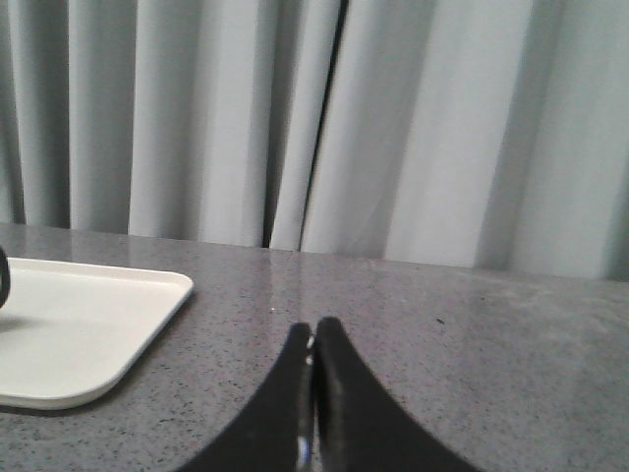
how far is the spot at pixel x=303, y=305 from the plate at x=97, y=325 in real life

0.186 m

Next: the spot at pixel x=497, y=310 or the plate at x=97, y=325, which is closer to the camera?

the plate at x=97, y=325

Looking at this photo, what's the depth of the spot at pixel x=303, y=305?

0.482 m

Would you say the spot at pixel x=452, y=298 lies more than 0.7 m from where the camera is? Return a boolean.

false

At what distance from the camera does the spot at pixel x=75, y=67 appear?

0.626 m

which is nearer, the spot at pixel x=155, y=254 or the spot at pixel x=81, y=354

the spot at pixel x=81, y=354

